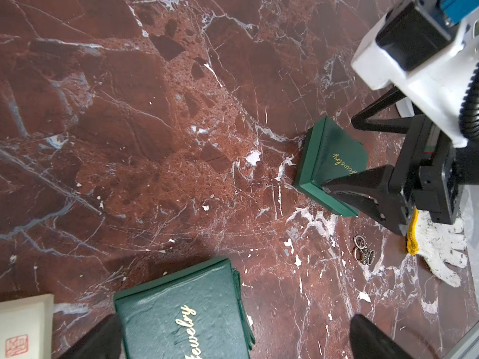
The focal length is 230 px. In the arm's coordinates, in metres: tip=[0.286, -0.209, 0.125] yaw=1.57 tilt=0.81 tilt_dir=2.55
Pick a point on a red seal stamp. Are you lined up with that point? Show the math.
Red seal stamp: pixel (17, 346)
Going straight down, the gripper lands at: (182, 293)
Gap right in the picture ≈ -0.086 m
Gap up in the picture ≈ -0.015 m
Picture right, in the arm's axes = (cos(yaw), sin(yaw)) = (cos(1.57), sin(1.57)) = (0.001, 1.000)
Picture up, in the arm's axes = (-sin(yaw), cos(yaw)) = (-1.000, 0.001)
Move = gap right × picture right + gap up × picture up = -0.086 × (0.001, 1.000) + (-0.015) × (-1.000, 0.001) = (0.015, -0.086) m
New position = tip + move = (0.286, -0.209) + (0.015, -0.086) = (0.301, -0.295) m
Distance to move = √(0.015² + (-0.086)²) = 0.087 m
Lined up (within 0.02 m)? 0.087 ≥ 0.02, so no
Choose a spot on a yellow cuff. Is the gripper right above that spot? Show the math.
Yellow cuff: pixel (412, 240)
Going straight down, the gripper lands at: (182, 293)
Gap right in the picture ≈ 0.399 m
Gap up in the picture ≈ 0.035 m
Picture right, in the arm's axes = (cos(yaw), sin(yaw)) = (cos(1.57), sin(1.57)) = (0.001, 1.000)
Picture up, in the arm's axes = (-sin(yaw), cos(yaw)) = (-1.000, 0.001)
Move = gap right × picture right + gap up × picture up = 0.399 × (0.001, 1.000) + 0.035 × (-1.000, 0.001) = (-0.035, 0.399) m
New position = tip + move = (0.286, -0.209) + (-0.035, 0.399) = (0.251, 0.190) m
Distance to move = √((-0.035)² + 0.399²) = 0.401 m
Lined up (within 0.02 m)? 0.401 ≥ 0.02, so no
